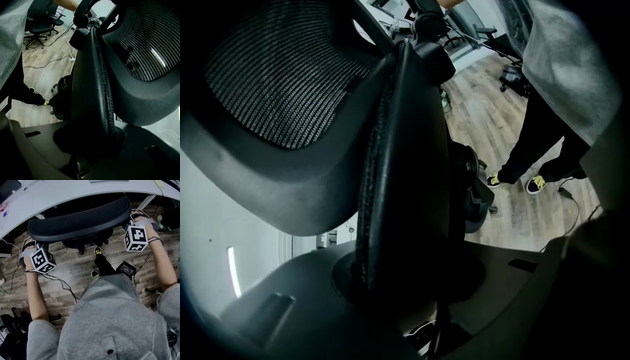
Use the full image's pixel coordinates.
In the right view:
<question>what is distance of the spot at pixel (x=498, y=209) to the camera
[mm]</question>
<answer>691 mm.</answer>
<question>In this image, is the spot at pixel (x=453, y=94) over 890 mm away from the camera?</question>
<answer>Yes.</answer>
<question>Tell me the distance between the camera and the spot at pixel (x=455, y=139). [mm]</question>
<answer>1131 mm.</answer>
